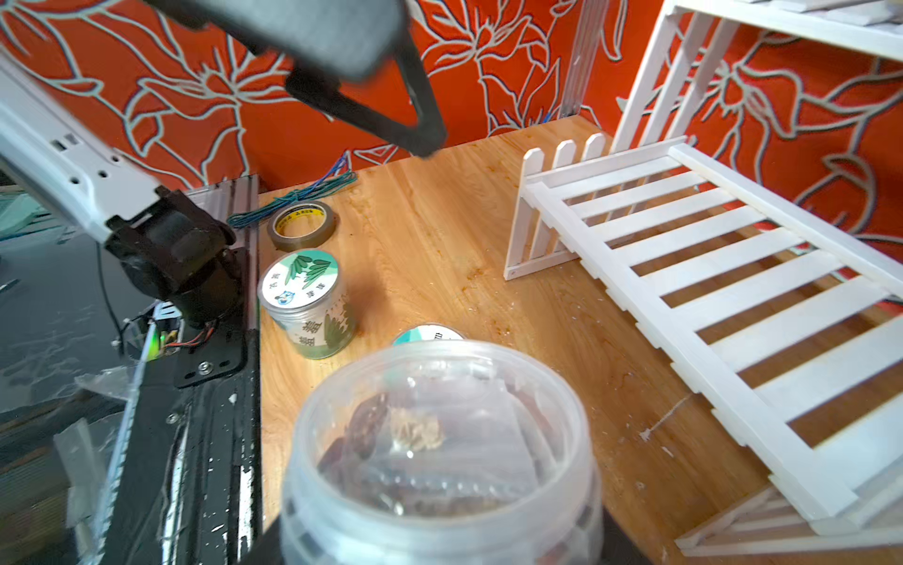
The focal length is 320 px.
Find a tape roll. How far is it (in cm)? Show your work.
Location: (312, 206)
Endpoints: (267, 230), (335, 219)
Apparent size = sqrt((335 - 267)^2 + (230 - 219)^2) = 69 px
Physical size ≈ 10.4 cm
Depth = focal length * physical size / apparent size = 320 * 10.4 / 69 = 48.2 cm
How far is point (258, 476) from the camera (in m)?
0.293
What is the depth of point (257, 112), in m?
0.576
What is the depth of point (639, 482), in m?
0.279
